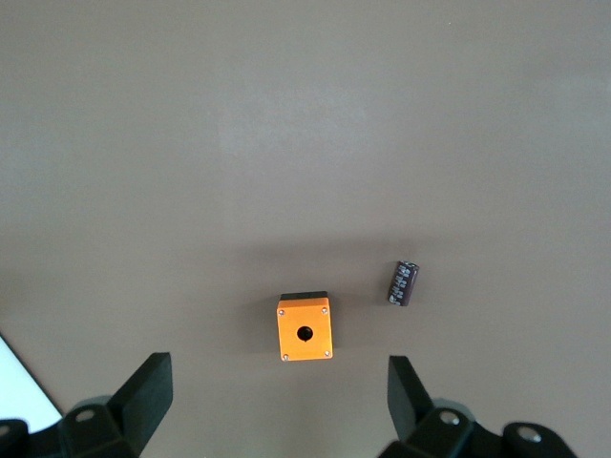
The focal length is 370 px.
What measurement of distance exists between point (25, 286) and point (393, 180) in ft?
1.924

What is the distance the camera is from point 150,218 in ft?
1.800

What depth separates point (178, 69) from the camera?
515 millimetres

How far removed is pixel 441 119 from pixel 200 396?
565mm

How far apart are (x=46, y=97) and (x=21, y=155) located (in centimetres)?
9.2

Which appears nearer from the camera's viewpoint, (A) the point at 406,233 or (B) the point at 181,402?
(A) the point at 406,233

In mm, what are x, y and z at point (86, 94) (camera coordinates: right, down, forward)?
(-316, -193, 522)

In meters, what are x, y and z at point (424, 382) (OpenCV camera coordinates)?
(0.185, 0.242, 0.585)

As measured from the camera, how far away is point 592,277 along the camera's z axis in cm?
55.4

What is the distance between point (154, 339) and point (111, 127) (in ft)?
1.073

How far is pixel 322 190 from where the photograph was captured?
0.539 meters

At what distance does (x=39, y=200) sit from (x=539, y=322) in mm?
782

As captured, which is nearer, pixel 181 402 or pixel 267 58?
pixel 267 58

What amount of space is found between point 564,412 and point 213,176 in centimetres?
66.7

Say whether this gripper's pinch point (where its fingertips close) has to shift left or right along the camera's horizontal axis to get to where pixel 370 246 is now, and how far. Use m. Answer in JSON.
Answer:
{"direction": "right", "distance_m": 0.105}

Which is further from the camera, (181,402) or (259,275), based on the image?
(181,402)

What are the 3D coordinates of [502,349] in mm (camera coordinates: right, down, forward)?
(305, 187, 575)

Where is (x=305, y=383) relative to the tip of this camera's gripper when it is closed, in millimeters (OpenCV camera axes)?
(8, 184, 424)

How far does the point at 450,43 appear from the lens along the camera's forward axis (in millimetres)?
505

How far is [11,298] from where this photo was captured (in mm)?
571

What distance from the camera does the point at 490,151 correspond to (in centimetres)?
52.7

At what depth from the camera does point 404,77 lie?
51.3 cm

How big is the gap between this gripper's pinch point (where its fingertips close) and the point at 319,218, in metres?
0.391

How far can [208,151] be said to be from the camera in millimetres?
532

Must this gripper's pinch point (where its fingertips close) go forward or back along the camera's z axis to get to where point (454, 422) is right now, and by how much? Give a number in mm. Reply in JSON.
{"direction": "back", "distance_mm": 62}
